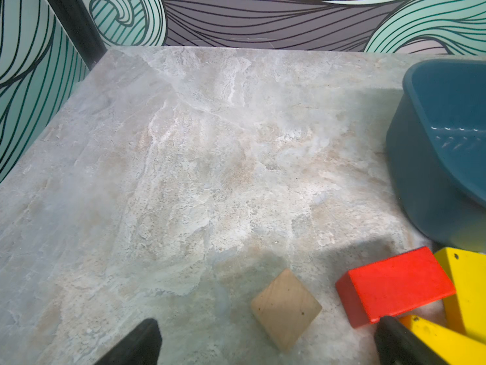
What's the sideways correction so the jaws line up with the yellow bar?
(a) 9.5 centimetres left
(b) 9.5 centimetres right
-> b
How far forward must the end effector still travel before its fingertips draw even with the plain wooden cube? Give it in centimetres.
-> 1.7 centimetres
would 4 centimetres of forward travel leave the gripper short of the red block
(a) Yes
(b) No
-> b
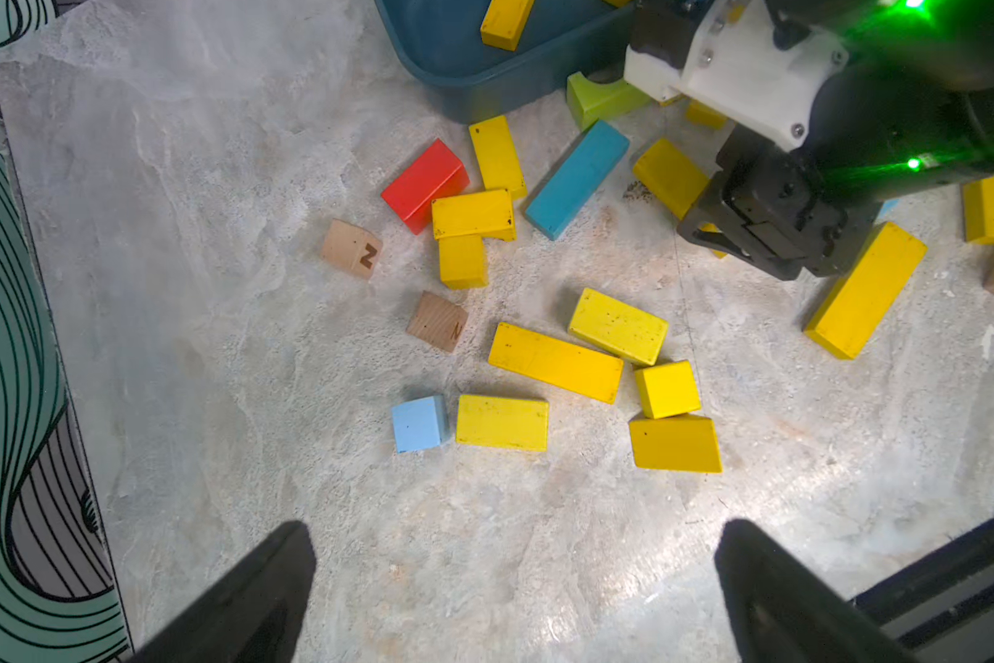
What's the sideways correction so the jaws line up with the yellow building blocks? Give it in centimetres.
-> 0.4 centimetres left
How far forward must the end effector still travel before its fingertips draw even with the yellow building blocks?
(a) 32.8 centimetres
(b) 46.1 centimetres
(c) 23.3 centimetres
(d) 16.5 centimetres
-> a
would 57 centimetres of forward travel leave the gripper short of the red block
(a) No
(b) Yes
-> a
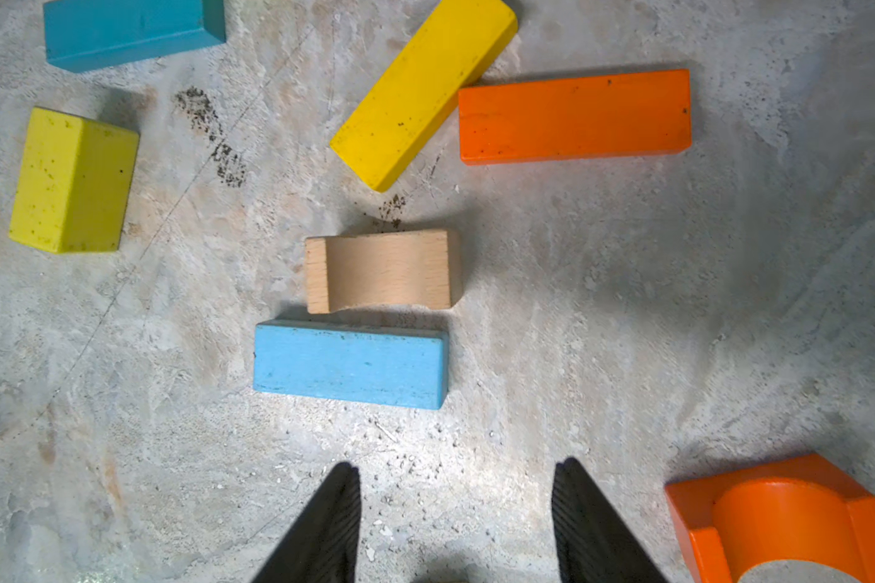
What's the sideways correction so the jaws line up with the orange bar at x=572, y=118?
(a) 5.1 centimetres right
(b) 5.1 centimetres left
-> a
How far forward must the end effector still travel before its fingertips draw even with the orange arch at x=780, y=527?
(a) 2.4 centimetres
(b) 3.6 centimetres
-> b
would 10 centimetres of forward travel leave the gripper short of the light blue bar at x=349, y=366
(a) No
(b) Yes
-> a
